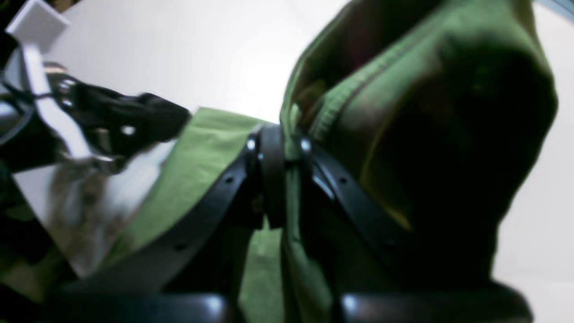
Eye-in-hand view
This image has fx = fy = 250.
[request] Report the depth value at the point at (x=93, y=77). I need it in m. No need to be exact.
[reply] Looks like 0.33 m.
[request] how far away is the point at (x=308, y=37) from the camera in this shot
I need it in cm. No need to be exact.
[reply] Somewhere near 35 cm.
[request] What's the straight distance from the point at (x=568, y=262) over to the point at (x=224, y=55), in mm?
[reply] 405 mm or so.
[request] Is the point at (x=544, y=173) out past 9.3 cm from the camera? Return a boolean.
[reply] true
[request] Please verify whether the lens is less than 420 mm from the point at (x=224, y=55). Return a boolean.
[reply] true
